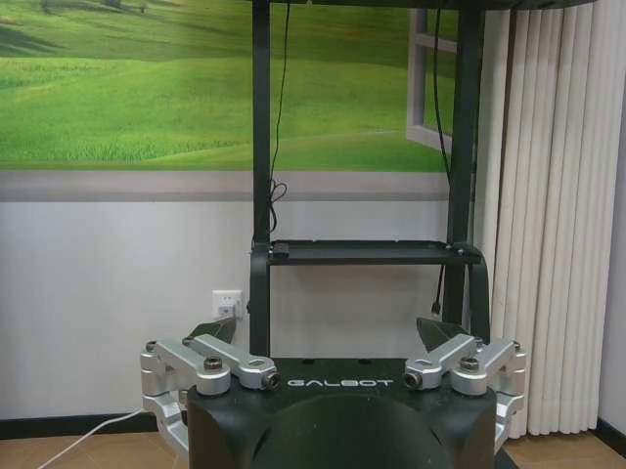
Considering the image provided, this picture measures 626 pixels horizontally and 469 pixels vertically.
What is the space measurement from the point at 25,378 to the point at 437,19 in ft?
4.98

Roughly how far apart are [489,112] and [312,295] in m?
0.69

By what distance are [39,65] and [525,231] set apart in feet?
4.34

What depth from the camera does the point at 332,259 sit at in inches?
31.80

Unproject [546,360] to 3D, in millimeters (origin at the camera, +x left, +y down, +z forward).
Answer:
(-662, 341, 1056)

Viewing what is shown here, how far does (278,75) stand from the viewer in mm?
1022

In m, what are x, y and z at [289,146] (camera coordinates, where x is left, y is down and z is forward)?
(0.053, -0.253, 1.052)

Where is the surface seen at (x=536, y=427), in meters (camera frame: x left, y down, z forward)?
(-0.650, 0.541, 1.080)

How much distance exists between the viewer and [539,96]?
3.149 feet

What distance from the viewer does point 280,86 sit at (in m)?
1.03

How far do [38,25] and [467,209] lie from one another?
1174mm

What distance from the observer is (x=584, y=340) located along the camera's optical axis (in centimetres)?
105.7

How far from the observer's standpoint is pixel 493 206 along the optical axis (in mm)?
1002

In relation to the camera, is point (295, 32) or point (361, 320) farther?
point (361, 320)

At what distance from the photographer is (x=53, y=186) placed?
1005mm

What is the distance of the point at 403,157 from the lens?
108.7 centimetres

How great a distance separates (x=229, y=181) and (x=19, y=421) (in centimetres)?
90.9

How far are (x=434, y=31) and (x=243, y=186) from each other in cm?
67.9

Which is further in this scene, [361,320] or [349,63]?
[361,320]

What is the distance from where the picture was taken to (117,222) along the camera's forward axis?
103.5cm
